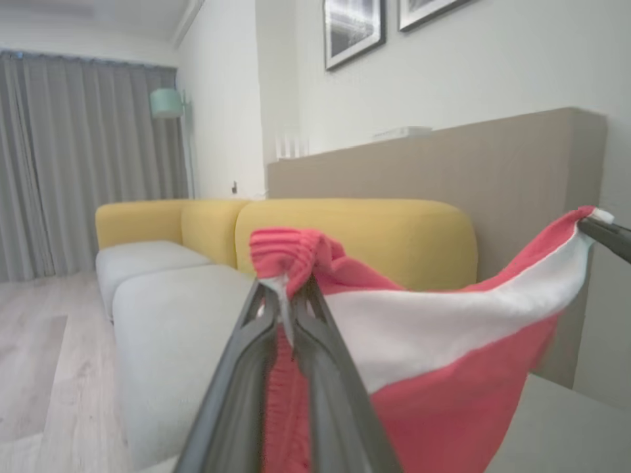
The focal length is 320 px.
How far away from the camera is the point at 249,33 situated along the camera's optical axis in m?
1.985

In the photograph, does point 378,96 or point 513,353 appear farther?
point 378,96

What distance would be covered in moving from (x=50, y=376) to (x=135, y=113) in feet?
9.452

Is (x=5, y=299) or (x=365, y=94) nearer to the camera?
(x=365, y=94)

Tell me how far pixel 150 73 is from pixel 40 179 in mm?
1563

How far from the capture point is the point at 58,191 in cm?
285.8

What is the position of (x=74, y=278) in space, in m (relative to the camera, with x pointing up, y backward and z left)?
(-0.382, -2.724, 2.219)

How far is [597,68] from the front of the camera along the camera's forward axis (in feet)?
3.131

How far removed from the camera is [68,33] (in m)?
2.792

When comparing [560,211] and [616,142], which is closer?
[560,211]

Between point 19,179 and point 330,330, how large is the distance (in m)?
3.808

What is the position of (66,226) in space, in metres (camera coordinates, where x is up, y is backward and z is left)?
(0.100, -2.911, 2.440)

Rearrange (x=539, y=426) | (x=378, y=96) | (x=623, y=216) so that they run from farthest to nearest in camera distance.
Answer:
(x=378, y=96) > (x=623, y=216) > (x=539, y=426)

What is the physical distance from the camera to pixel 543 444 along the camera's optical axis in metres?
0.442

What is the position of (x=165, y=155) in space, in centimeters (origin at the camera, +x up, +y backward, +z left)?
(90.0, -343.7, 165.2)

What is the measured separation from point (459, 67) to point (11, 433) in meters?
2.024

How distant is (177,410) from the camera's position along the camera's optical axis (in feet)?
1.839

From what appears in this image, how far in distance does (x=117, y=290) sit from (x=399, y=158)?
4.319 feet

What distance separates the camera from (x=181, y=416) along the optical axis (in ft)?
1.808

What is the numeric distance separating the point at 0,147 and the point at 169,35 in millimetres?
1977

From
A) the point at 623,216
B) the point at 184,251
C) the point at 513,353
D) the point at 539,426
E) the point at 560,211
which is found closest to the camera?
the point at 513,353

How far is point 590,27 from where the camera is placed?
954 millimetres

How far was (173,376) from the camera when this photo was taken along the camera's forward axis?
63.9cm
